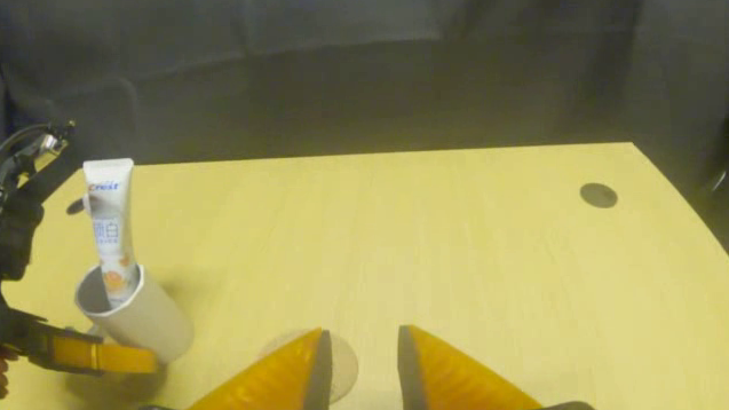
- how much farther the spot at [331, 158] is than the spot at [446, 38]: 11.5 centimetres
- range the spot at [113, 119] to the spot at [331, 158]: 51.1 centimetres
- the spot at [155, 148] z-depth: 68.7 centimetres
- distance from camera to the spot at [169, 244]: 43.2 centimetres
